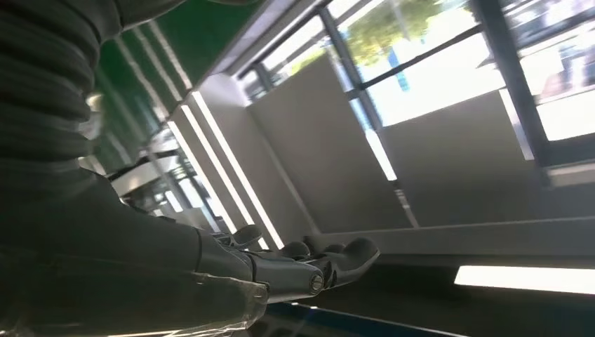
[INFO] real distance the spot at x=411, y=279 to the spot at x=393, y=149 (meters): 1.02
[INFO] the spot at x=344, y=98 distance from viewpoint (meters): 2.23
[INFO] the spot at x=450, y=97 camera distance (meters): 1.89
